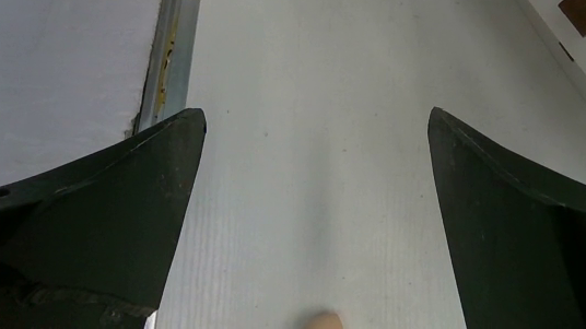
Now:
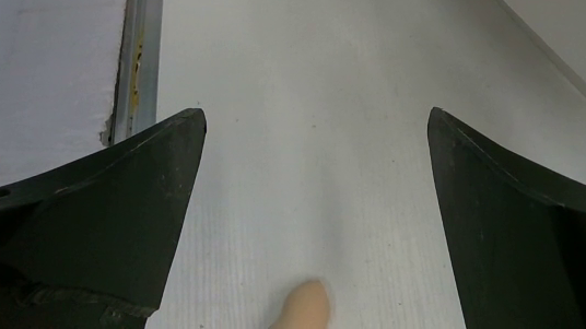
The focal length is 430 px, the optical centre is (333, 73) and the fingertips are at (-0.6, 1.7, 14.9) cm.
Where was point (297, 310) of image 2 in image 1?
out of view
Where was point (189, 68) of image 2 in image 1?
[221, 72]
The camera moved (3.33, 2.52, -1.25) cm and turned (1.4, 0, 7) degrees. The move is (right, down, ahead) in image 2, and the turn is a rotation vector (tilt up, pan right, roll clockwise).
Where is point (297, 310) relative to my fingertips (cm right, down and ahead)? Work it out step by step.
Match in image 1: out of view, so can't triangulate
Depth by eye ≈ 28.7 cm
Right of the camera ≈ -2.4 cm
Down from the camera ≈ 16.1 cm
From the fingertips = (right, down, depth) - fingertips = (-2.4, 16.1, 28.7) - (-0.6, 1.7, 14.9) = (-1.8, 14.4, 13.8) cm
Would the fingertips close on that exact spot? no
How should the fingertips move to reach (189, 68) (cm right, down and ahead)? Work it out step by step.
Match in image 1: (221, 72)
Lens distortion: small
Without the rotation = (221, 72) rotated by (-1.4, 0, -7) degrees = (222, 96)
Parallax in x = 222 - 189 = 33 px
Pixels from centre = 222 - 333 = -111 px
Depth = (focal length * move right - pixels from centre * move ahead) / parallax = (430 * 3.33 - (-111) * (-1.25)) / 33 = (1431.9 - 138.75) / 33 = 1293.15 / 33 = 39.2 cm
Right of the camera = (x - centre x) * depth / focal length = (189 - 333) * 39.2 / 430 = -13.1 cm
Down from the camera = (y - centre y) * depth / focal length = (68 - 73) * 39.2 / 430 = -0.5 cm
From the fingertips = (right, down, depth) - fingertips = (-13.1, -0.5, 39.2) - (-0.6, 1.7, 14.9) = (-12.5, -2.2, 24.3) cm
Would the fingertips close on that exact spot? no
